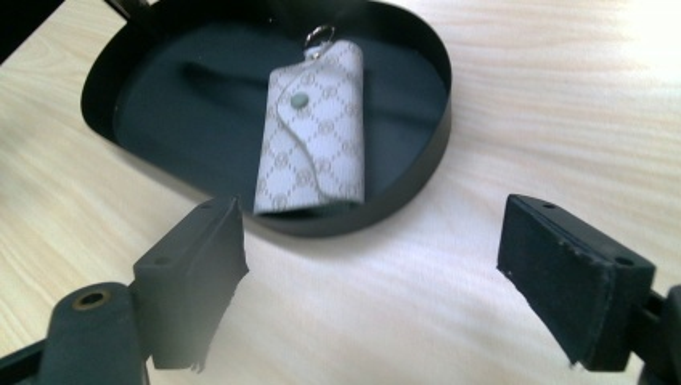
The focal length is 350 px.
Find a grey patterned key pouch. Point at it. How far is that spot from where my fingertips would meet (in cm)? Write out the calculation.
Where the fingertips would meet: pixel (367, 212), depth ≈ 11.2 cm
Grey patterned key pouch: pixel (310, 172), depth ≈ 18.5 cm
Ahead = object depth - fingertip depth = 18.5 - 11.2 = 7.3 cm
Right of the fingertips ≈ -2.4 cm
Down from the fingertips ≈ -1.7 cm
Straight-line distance = sqrt(ahead^2 + right^2 + down^2) = sqrt(7.3^2 + (-2.4)^2 + (-1.7)^2) = 7.9 cm
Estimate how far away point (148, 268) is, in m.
0.06
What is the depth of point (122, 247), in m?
0.23
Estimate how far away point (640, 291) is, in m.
0.06
